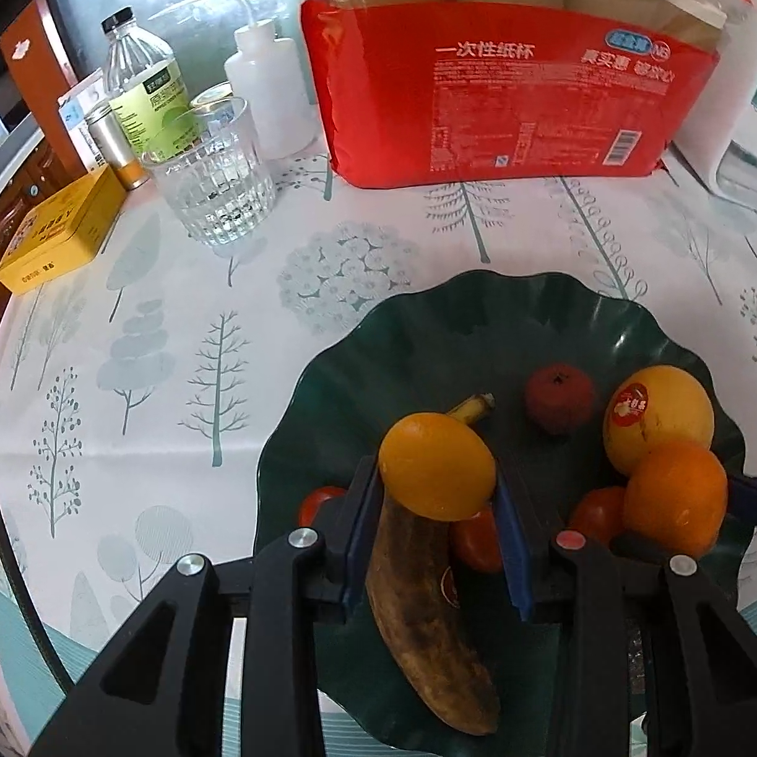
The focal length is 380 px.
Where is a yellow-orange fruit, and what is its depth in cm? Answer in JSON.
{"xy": [436, 466], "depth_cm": 10.5}
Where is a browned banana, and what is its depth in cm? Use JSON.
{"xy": [426, 627], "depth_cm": 11.6}
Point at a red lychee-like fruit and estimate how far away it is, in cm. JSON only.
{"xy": [559, 398], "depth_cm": 15.9}
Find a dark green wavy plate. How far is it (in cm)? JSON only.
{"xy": [433, 324], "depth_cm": 18.7}
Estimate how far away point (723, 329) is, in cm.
21.1
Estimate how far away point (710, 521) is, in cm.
10.1
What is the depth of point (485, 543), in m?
0.136
